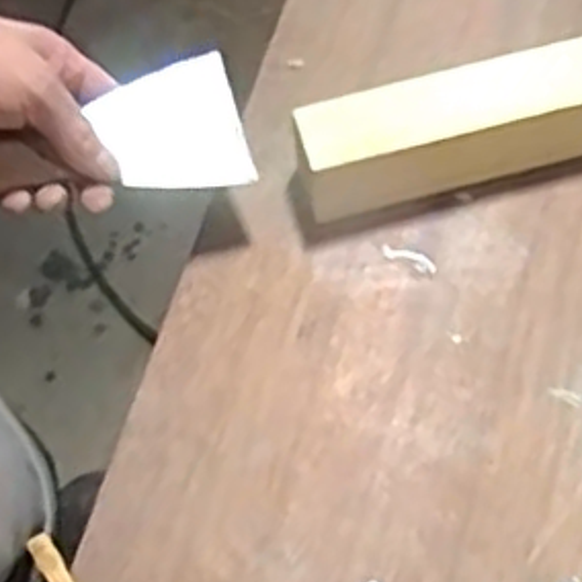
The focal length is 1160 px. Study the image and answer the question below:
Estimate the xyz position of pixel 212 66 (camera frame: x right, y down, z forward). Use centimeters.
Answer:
(-4.2, -11.8, 63.5)

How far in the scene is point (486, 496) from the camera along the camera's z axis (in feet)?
1.872

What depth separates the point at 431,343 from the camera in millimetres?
614

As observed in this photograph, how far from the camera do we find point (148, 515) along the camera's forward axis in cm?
58.1

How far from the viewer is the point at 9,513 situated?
0.572m

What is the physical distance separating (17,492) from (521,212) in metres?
0.308

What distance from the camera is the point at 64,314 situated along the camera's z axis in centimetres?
162.9

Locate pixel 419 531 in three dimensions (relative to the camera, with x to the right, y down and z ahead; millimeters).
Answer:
(63, 119, 564)

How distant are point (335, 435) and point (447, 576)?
0.093 metres

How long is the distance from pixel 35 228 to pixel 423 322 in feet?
3.711

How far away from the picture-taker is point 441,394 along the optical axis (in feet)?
1.963

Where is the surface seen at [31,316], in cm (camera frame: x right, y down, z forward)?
(-35.7, 3.7, 161.7)

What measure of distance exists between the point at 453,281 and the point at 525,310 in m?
0.042

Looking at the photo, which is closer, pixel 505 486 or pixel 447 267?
pixel 505 486

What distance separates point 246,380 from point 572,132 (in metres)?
0.226

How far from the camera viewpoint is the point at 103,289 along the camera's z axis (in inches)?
64.61

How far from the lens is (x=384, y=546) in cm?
56.1

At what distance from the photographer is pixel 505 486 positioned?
57.2cm

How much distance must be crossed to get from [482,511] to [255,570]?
0.117 metres
